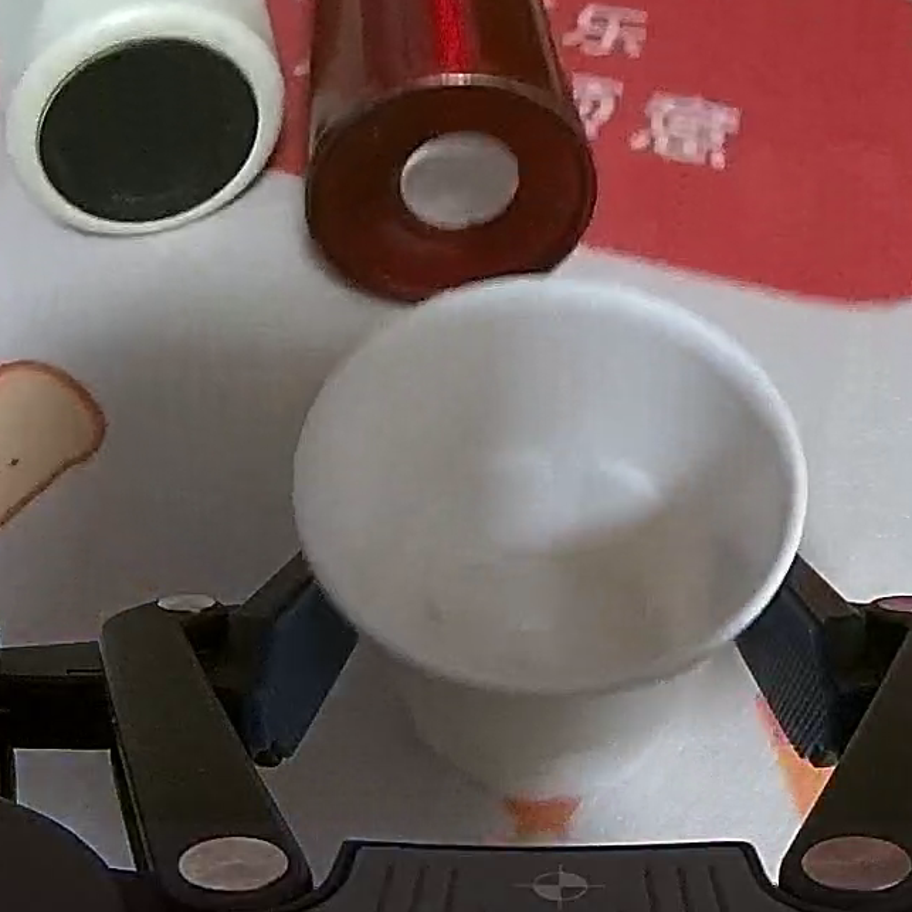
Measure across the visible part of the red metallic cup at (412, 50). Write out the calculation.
Physical size ≈ 5.6 cm
Edge pixels: (311, 74), (546, 20)
Size in pixels = √((546 − 311)² + (74 − 20)²) = 241 px
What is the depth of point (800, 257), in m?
0.262
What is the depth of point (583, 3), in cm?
35.0
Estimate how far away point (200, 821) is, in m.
0.061
